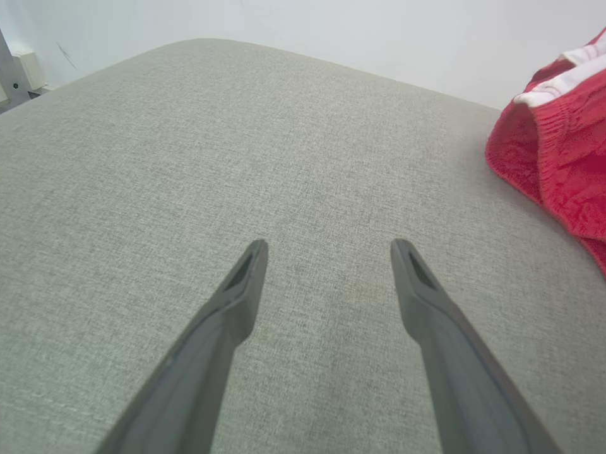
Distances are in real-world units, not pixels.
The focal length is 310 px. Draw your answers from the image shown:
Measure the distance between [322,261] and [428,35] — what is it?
0.572m

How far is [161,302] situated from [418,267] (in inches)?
5.18

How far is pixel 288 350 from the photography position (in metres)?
0.150

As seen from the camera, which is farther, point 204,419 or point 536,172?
point 536,172

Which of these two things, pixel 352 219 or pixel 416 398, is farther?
pixel 352 219

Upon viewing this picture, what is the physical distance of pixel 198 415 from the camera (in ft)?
0.203

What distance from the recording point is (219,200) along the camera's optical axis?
0.203 m

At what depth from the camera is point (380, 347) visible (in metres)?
0.153

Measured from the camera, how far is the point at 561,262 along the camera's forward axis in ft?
0.633

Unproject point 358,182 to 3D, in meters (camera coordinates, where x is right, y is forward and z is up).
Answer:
(0.042, 0.225, 0.033)

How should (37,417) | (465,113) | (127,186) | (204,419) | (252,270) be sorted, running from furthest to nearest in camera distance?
(465,113)
(127,186)
(37,417)
(252,270)
(204,419)

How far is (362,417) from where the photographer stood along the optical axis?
134 mm

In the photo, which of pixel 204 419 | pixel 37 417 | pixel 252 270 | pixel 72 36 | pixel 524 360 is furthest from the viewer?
pixel 72 36

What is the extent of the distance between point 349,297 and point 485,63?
1.984 feet

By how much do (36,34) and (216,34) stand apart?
472 millimetres

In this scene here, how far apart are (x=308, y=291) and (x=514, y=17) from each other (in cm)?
63.1

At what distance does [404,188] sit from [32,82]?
38.50 inches

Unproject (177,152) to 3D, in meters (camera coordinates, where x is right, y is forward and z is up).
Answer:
(-0.091, 0.230, 0.055)

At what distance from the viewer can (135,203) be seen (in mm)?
196

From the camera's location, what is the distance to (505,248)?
7.73 inches

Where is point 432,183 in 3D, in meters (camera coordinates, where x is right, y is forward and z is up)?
(0.102, 0.232, 0.035)

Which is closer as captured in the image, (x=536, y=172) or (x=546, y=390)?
(x=546, y=390)

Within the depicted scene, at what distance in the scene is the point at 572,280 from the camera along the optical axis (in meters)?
0.184
